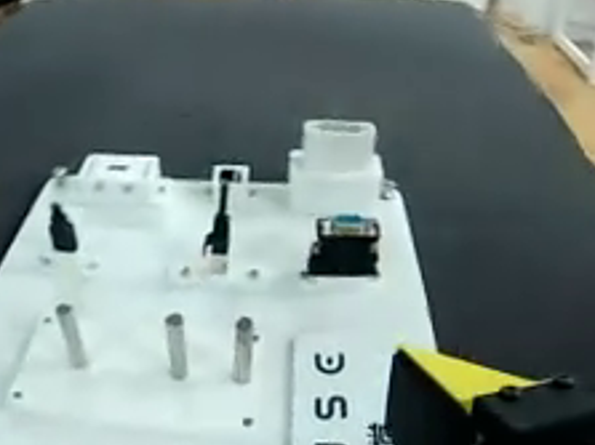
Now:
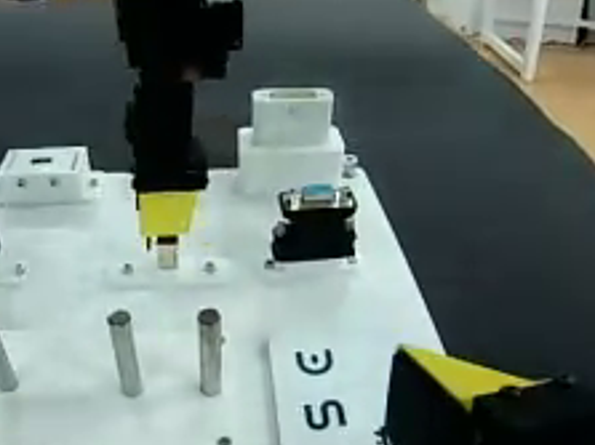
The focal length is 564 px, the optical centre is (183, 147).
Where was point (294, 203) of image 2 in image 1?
[328, 229]
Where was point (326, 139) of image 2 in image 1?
[367, 166]
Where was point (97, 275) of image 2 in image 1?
[160, 274]
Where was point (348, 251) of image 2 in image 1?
[370, 271]
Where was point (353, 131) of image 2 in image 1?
[395, 156]
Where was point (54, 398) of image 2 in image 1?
[116, 376]
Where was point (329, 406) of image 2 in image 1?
[335, 401]
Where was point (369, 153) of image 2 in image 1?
[406, 177]
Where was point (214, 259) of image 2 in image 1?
[258, 267]
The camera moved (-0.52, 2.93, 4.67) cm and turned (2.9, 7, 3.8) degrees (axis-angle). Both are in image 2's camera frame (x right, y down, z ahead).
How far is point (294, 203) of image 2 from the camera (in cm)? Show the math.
Same point in image 1: (328, 229)
Lens distortion: small
With the camera's turn undone = (328, 229) rotated by (-2.9, -7, -3.8) degrees = (263, 249)
Shift in y = 249 - 203 = 46 px
Pixels from centre = 249 - 147 = 102 px
Depth = (focal length * move down - pixels from centre * move ahead) / shift = (564 * 2.93 - 102 * 4.67) / 46 = (1652.52 - 476.34) / 46 = 1176.18 / 46 = 25.6 cm
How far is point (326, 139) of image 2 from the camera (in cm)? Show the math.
Same point in image 1: (367, 166)
Lens distortion: too large to triangulate
Depth ≈ 31.1 cm
